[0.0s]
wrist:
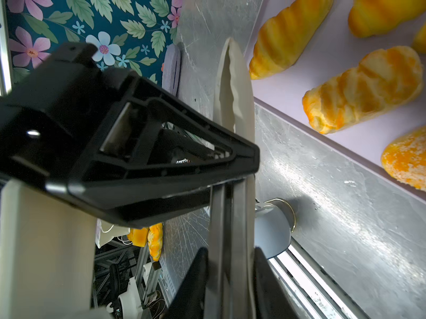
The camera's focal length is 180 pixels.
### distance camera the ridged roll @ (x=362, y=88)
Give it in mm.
Around 172 mm.

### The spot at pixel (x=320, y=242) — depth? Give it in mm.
I'd estimate 258 mm.

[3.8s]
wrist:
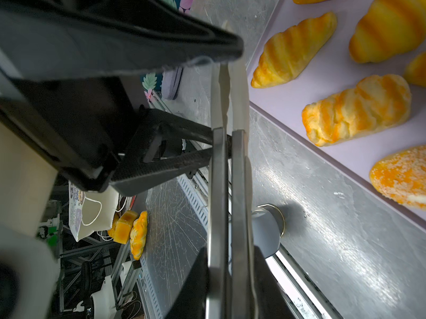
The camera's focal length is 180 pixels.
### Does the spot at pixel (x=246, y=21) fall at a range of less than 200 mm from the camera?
no

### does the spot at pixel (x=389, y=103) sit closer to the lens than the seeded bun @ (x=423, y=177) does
no

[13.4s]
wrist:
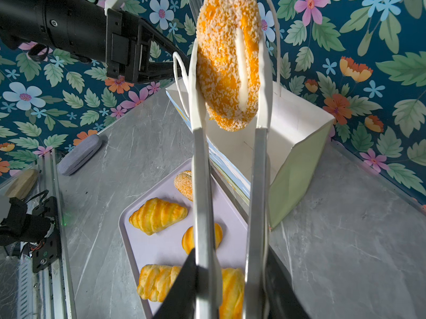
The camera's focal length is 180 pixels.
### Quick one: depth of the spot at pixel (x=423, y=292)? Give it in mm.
It's about 277 mm away.

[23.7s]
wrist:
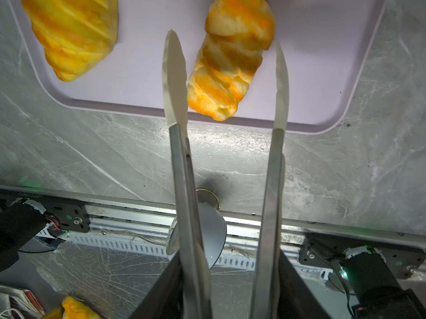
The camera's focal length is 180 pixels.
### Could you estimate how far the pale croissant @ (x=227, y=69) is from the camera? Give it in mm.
The camera is 152 mm from the pale croissant @ (x=227, y=69).

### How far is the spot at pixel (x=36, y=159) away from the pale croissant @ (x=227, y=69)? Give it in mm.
roughly 363 mm

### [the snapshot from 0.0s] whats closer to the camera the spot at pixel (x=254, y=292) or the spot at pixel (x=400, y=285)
The spot at pixel (x=254, y=292) is nearer the lens.

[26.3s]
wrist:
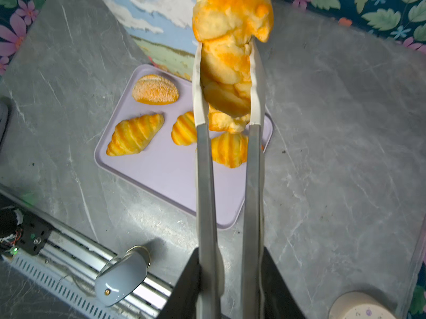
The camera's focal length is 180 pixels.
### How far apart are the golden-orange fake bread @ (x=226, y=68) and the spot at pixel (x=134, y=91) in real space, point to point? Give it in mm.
I'd say 369 mm.

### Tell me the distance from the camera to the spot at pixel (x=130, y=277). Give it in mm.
Looks like 356 mm.

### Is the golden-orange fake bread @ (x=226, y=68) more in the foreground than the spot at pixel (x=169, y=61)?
yes

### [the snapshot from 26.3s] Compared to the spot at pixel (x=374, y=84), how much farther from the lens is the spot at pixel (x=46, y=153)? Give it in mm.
Roughly 115 mm farther from the camera.

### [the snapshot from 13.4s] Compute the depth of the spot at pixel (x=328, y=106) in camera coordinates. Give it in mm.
Its depth is about 407 mm.

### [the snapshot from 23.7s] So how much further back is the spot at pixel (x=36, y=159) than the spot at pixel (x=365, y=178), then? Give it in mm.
Roughly 90 mm farther from the camera.

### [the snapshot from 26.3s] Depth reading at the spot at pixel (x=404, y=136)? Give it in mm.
I'd say 371 mm.

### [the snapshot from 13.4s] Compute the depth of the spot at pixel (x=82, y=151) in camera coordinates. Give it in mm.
646 mm, roughly.

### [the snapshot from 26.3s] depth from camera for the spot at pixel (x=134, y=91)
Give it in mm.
Somewhere near 432 mm.

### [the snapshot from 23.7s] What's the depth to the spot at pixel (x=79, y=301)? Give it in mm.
Maybe 537 mm.

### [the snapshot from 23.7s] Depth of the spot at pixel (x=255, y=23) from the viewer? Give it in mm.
Somewhere near 139 mm.

